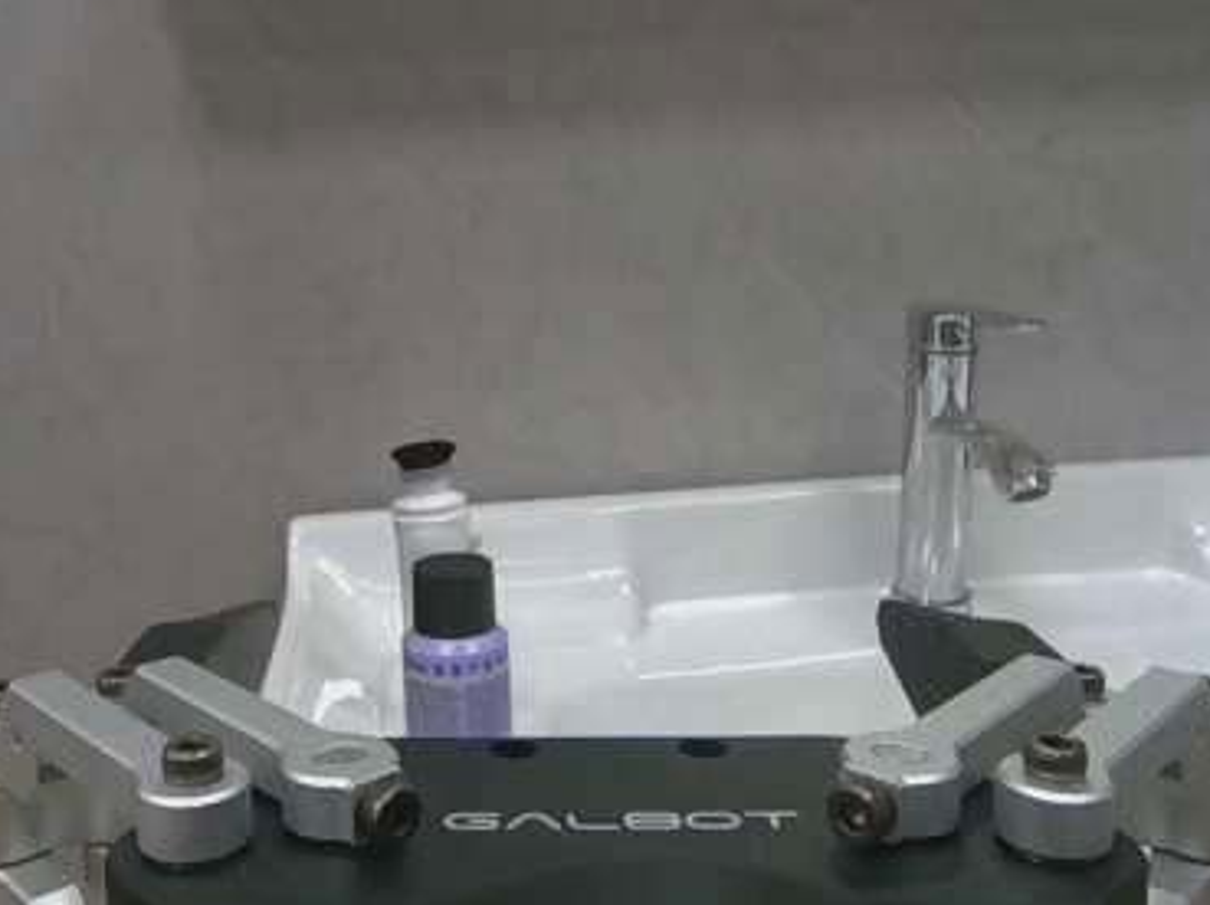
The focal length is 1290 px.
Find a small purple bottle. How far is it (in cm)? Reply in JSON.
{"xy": [454, 647], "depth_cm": 51.4}
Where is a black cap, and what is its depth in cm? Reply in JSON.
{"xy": [454, 582], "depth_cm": 51.5}
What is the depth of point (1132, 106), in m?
0.85
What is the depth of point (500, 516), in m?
0.82
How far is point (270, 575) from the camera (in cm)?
83.8
